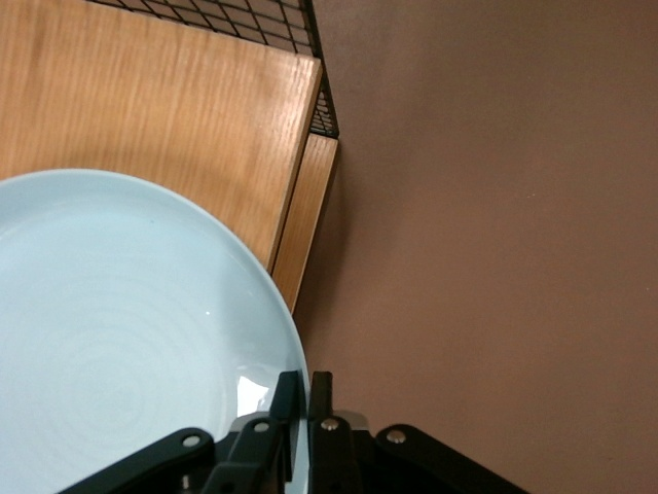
Operator: Tell me how far it is between the plate near column 114, row 341 and point column 236, row 240.
(1) 7 cm
(2) 22 cm
(3) 12 cm
(4) 38 cm
Robot: (1)
Operator: Distance of point column 553, row 355 from the lens?
(1) 45 cm
(2) 31 cm
(3) 22 cm
Robot: (2)
Operator: I need the actual distance from point column 24, row 316 to point column 328, row 303, not the on-screen one.
(1) 34 cm
(2) 12 cm
(3) 7 cm
(4) 20 cm
Robot: (4)
Operator: Now determine: point column 24, row 316 or point column 328, row 303, which is farther from the camera?
(1) point column 328, row 303
(2) point column 24, row 316
Robot: (1)
Operator: I want to know how far point column 280, row 212 is from the camera.
(1) 16 cm
(2) 5 cm
(3) 9 cm
Robot: (1)
Operator: Can you measure point column 280, row 212 to point column 553, row 355?
(1) 27 cm
(2) 39 cm
Robot: (1)
